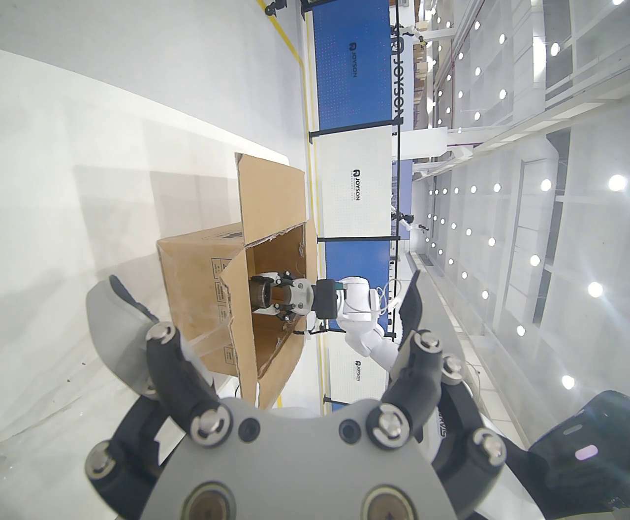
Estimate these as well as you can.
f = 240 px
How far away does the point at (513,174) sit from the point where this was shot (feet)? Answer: 15.3 feet
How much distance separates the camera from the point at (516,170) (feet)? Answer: 15.0 feet
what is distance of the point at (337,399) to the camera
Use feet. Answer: 13.5 feet
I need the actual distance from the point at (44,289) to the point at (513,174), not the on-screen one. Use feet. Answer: 22.0 feet
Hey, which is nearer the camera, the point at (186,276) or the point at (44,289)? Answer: the point at (44,289)
